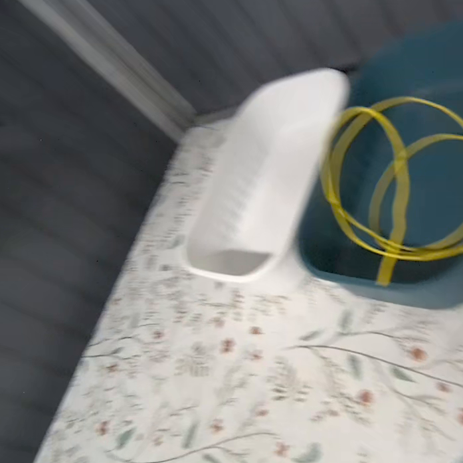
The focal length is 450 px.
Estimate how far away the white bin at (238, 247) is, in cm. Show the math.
Actual size ≈ 23.6 cm
Edges: (239, 281), (288, 77)
Size in pixels = √((288 - 239)² + (281 - 77)²) = 210 px
Depth = focal length · actual size / size in pixels = 450 · 23.6 / 210 = 50.6 cm
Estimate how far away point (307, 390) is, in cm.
40.0
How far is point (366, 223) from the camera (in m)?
0.44
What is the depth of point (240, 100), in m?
0.76
